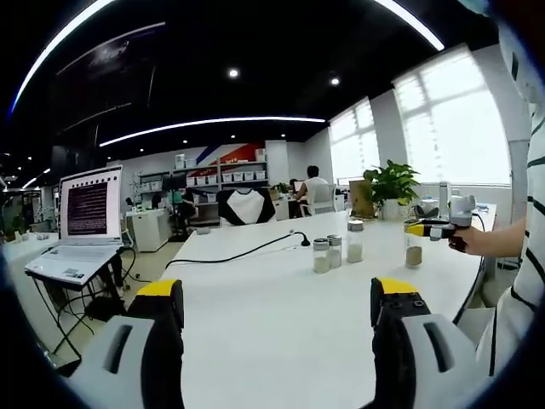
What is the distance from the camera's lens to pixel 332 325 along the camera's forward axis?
0.798 feet

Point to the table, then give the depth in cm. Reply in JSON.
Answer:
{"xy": [255, 332], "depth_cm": 24.4}

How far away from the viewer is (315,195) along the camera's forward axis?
2.766m

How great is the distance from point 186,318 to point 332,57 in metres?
3.168

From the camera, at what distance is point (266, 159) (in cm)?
530.1

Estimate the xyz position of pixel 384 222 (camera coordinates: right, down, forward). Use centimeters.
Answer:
(60.5, 11.9, 88.9)

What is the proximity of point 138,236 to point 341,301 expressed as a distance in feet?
11.483

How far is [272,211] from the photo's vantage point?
1.487m

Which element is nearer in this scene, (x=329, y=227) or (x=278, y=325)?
(x=278, y=325)

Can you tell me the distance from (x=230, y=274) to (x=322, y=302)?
279mm

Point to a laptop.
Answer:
(86, 214)

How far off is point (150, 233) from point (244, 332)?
10.735 ft

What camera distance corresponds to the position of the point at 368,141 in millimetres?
3045

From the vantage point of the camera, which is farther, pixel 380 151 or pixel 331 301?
pixel 380 151

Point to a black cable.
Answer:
[239,255]

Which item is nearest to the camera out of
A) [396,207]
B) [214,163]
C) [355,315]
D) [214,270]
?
[355,315]

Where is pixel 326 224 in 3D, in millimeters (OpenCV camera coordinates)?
(286, 134, 1032)

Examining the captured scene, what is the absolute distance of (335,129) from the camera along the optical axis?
4059 millimetres

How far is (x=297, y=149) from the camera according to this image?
5.662 m

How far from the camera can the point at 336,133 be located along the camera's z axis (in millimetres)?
4075
